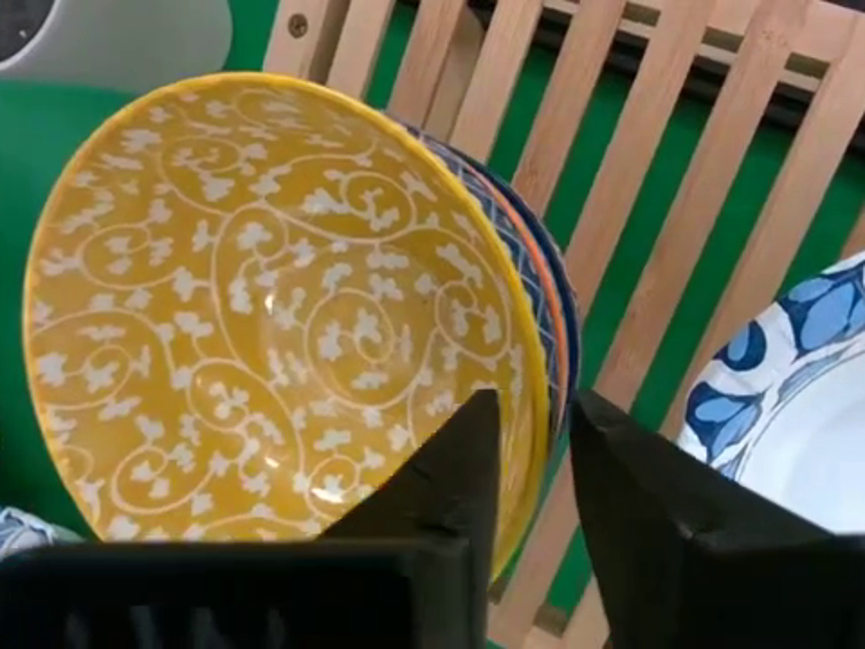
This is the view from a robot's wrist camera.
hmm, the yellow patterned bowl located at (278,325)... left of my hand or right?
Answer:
Left
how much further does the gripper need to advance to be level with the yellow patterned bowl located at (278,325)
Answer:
6.0 centimetres
